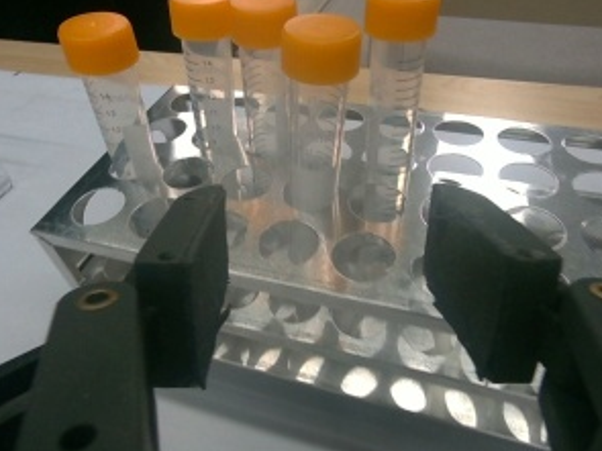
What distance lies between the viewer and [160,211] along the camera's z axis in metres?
0.149

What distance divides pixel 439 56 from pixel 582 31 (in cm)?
70.1

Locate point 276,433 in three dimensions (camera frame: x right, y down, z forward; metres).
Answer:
(-0.009, 0.079, 0.168)

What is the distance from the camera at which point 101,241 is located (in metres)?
0.142

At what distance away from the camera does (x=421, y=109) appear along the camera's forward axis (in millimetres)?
358

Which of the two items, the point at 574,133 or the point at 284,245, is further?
the point at 574,133

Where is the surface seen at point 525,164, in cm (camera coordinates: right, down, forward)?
(7.8, -2.1, 15.5)

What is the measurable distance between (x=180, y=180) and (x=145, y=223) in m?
0.023

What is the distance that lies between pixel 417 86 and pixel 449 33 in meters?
2.188

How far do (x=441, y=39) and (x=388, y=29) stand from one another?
2.129m

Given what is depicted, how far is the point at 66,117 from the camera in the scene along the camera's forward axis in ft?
1.123

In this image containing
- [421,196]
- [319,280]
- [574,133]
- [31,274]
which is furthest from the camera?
[31,274]

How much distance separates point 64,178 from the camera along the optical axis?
11.30 inches

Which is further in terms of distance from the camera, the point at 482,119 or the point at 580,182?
the point at 482,119

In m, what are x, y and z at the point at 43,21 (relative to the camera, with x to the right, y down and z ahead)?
(-0.751, -0.597, 1.276)

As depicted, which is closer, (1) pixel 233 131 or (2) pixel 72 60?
(2) pixel 72 60

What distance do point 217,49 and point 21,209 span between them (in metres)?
0.194

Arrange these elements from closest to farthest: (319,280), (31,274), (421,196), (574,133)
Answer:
(319,280) < (421,196) < (574,133) < (31,274)

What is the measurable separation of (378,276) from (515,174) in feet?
0.217

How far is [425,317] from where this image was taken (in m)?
0.115

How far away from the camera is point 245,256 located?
13.4 cm

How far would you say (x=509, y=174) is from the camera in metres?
0.152

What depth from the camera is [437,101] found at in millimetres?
364
